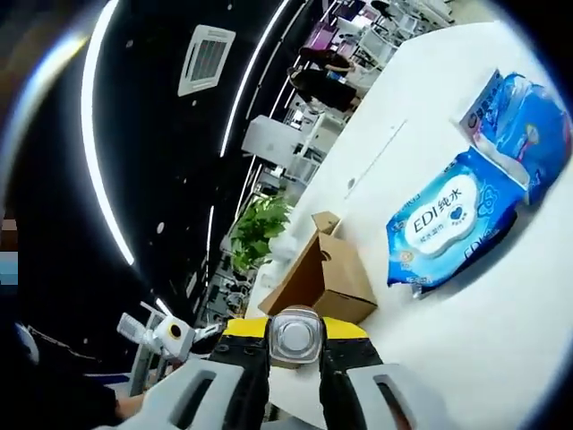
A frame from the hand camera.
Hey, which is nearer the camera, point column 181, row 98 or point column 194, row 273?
Point column 181, row 98
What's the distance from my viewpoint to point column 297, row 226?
1.04 metres
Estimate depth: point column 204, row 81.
1.70 metres
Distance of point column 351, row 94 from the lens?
2.11 metres
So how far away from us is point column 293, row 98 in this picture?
5.02 metres
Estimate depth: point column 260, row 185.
5.17 metres
